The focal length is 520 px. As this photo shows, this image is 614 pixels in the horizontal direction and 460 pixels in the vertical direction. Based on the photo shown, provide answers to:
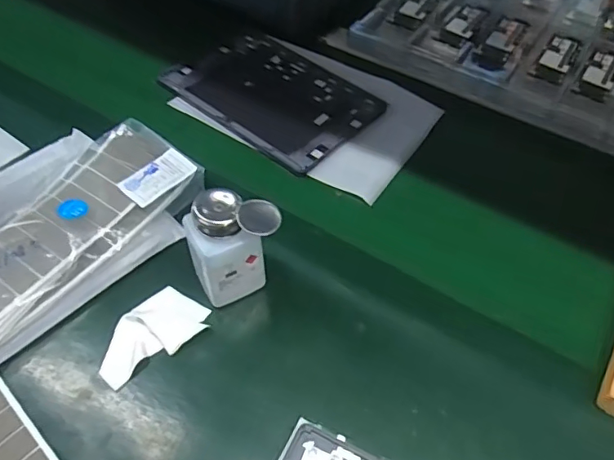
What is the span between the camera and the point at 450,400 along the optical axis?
41.8cm

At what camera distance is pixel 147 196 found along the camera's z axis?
0.498 metres

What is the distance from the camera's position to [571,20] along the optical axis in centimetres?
75.9

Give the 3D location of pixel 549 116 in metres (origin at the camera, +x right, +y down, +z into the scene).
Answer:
(0.298, -0.140, 0.620)

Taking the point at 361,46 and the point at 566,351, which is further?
the point at 361,46

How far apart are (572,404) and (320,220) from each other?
0.274 m

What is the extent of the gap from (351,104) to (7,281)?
42.2 cm

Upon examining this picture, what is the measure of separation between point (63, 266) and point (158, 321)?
0.324 feet

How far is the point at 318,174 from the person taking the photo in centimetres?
56.8

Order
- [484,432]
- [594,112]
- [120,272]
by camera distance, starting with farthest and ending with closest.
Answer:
[594,112]
[120,272]
[484,432]

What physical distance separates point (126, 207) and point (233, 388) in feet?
0.652

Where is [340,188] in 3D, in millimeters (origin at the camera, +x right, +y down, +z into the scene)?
(37, -45, 558)

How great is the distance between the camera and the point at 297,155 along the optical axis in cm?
58.2

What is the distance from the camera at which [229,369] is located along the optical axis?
0.427 meters

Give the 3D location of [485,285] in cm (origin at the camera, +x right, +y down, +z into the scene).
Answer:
(16.9, 5.2, 48.4)

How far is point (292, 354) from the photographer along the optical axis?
434mm

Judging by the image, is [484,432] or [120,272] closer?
[484,432]

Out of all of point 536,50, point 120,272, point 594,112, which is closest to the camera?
point 120,272

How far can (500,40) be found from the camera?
0.712m

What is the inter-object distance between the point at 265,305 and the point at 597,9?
2.363 ft

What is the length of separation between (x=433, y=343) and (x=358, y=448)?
0.362ft

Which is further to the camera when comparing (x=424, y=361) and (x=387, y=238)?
(x=387, y=238)

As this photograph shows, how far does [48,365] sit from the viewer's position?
1.404 ft
